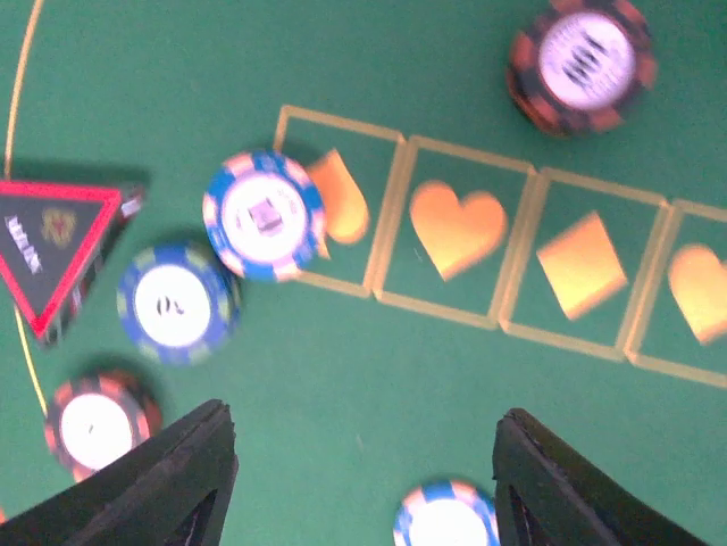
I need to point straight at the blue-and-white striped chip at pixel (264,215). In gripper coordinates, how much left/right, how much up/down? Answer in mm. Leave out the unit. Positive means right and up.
-35, 25
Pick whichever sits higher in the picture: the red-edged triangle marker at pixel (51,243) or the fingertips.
The red-edged triangle marker at pixel (51,243).
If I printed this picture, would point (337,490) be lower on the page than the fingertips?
Yes.
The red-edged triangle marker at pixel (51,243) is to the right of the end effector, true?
No.
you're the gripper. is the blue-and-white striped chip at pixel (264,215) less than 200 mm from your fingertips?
Yes.
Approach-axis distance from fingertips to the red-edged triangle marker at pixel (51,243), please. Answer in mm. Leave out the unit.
67
